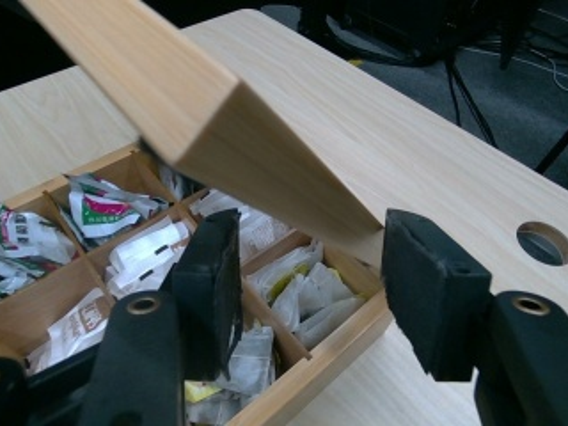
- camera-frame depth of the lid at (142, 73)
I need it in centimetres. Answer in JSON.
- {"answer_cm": 4.8}
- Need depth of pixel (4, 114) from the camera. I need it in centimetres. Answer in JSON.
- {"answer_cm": 44.2}
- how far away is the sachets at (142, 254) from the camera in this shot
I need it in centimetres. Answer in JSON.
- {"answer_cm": 26.0}
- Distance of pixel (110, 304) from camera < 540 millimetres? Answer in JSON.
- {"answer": true}
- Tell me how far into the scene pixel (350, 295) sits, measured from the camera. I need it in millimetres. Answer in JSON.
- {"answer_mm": 268}
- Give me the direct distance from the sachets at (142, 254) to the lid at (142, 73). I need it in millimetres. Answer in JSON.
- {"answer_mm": 231}
